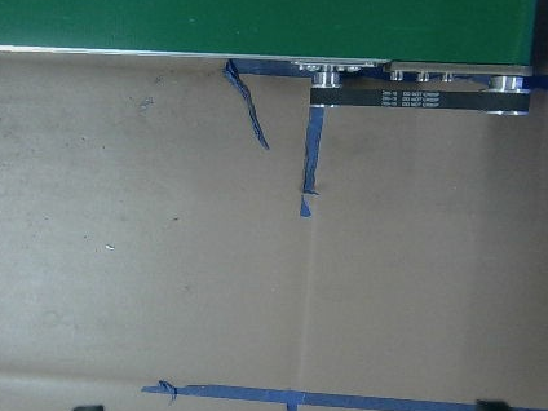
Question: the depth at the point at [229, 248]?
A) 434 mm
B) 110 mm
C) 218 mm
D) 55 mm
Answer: A)

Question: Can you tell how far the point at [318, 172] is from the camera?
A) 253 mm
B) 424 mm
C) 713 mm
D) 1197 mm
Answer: B)

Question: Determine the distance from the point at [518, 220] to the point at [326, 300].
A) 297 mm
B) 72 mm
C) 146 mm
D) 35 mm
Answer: C)

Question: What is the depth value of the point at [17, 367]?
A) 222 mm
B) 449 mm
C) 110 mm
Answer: B)

